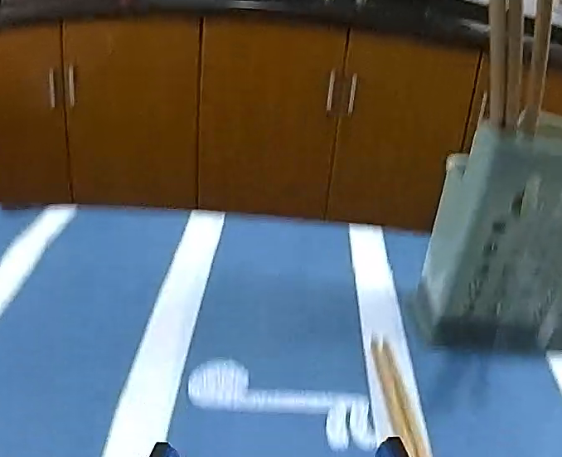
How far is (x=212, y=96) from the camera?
1.366m

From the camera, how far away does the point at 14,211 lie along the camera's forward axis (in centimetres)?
42.2

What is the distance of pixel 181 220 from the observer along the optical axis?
425mm

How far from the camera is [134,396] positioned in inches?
9.89

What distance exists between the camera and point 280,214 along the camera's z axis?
1551 mm

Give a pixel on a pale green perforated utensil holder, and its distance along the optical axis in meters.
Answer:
[536,250], 0.275 meters

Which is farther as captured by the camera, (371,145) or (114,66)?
(371,145)

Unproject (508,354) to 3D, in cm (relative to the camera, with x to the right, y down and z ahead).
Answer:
(15.2, 7.9, 31.0)

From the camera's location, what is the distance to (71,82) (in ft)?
4.305

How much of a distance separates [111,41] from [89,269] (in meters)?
1.111

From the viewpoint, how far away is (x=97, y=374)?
0.262m

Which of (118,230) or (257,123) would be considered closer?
(118,230)

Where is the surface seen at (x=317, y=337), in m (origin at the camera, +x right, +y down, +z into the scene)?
(0.023, 0.066, 0.309)

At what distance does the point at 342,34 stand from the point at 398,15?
180 mm

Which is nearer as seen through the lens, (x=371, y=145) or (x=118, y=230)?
(x=118, y=230)

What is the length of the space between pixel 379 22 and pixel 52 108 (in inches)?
36.41

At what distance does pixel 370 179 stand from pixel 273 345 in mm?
1253

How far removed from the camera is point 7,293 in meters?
0.320
